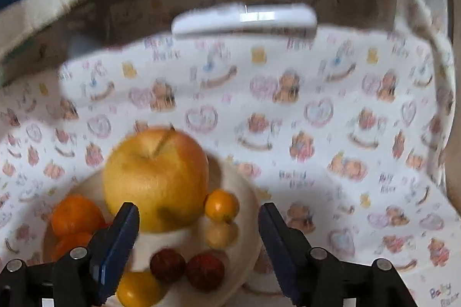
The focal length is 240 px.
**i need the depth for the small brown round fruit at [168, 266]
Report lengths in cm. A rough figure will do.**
15

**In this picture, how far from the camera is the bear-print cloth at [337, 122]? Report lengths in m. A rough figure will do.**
0.23

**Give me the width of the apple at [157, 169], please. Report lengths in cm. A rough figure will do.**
8

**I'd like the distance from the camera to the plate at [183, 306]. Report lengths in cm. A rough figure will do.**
13

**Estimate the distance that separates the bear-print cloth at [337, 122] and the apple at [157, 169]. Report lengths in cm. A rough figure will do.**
20

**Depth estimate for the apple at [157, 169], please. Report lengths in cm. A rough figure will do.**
16

